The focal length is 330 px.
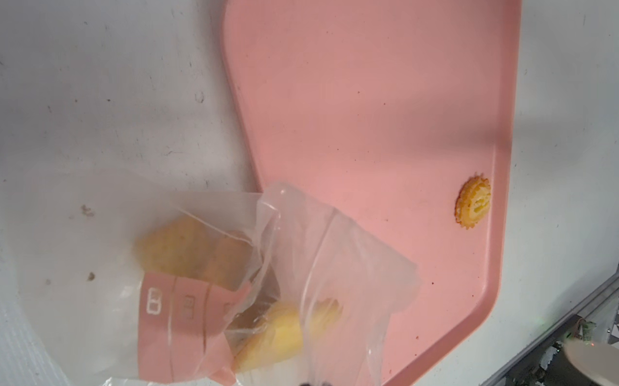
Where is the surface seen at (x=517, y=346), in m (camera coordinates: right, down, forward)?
(0.273, 0.191, 0.437)

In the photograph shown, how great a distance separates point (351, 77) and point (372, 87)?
17 mm

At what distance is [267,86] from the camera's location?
16.9 centimetres

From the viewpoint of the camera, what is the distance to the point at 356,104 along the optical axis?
0.664ft

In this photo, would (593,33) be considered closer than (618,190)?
Yes

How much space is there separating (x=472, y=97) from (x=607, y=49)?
237mm

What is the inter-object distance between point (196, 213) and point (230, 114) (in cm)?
5.0

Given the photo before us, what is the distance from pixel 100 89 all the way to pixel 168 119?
29 mm

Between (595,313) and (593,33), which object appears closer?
(593,33)

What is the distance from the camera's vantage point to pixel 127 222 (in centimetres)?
15.0

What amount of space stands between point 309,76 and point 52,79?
0.383 feet

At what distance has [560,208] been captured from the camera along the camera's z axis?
0.405 metres

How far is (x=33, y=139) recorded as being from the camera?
0.125 meters

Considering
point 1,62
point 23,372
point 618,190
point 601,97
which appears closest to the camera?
point 1,62

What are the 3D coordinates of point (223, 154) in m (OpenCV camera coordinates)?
(-0.044, -0.018, 0.167)

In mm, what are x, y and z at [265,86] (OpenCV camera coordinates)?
(-23, -51, 169)

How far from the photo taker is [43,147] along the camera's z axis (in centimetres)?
12.7

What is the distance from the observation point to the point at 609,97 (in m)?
0.400

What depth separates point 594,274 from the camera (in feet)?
1.772

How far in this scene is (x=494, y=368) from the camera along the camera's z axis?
41.5 cm

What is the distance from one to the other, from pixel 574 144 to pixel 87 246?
466 millimetres

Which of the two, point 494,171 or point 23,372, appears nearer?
point 23,372

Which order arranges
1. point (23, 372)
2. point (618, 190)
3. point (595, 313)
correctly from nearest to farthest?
point (23, 372) < point (618, 190) < point (595, 313)
